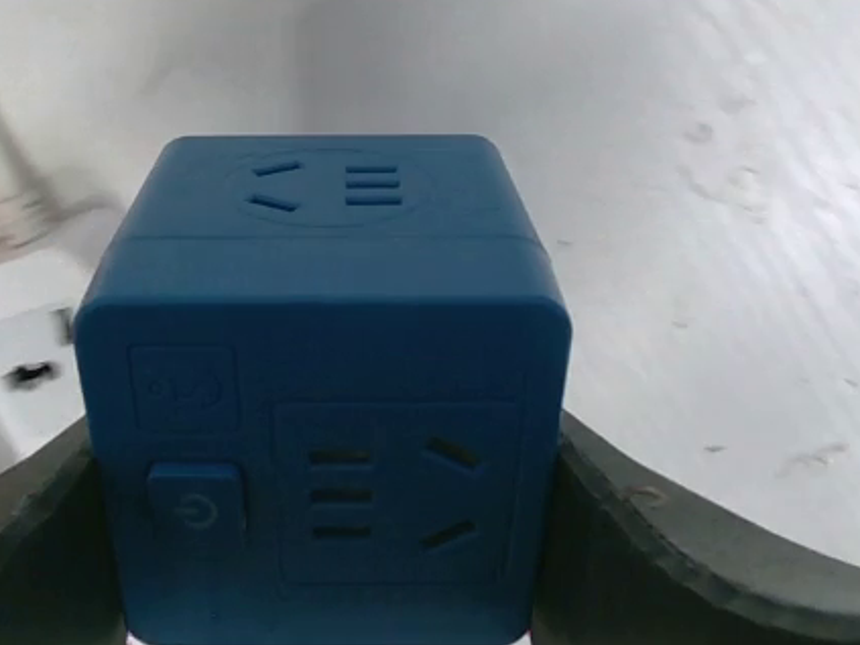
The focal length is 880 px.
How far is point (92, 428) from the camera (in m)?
0.11
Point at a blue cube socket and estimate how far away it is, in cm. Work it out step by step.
Position in the image: (322, 324)
Edges: (84, 391), (562, 391)
Apparent size = 562 - 84 = 478 px
True size ≈ 5.6 cm
Distance from the camera = focal length * true size / apparent size = 880 * 5.6 / 478 = 10.3 cm
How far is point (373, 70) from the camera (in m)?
0.21
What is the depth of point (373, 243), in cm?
10.8
